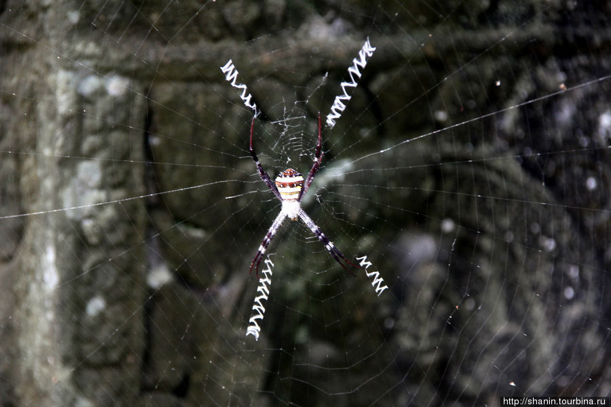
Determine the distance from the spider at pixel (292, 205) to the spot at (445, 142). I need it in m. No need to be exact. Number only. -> 0.05
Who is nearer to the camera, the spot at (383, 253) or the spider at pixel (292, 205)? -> spot at (383, 253)
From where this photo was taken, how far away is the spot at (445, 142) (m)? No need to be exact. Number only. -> 0.12
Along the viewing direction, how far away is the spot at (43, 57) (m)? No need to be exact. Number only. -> 0.11
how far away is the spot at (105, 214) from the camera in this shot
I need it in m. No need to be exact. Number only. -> 0.11
